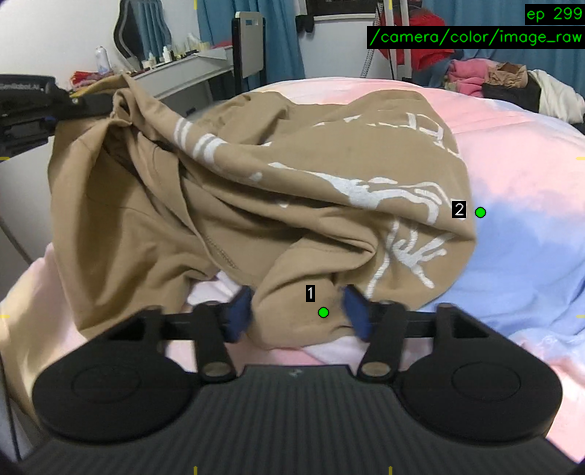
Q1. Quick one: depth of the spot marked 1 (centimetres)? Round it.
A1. Approx. 13 cm

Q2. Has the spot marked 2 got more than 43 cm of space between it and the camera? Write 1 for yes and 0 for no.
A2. 0

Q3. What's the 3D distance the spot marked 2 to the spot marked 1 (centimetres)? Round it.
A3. Approx. 18 cm

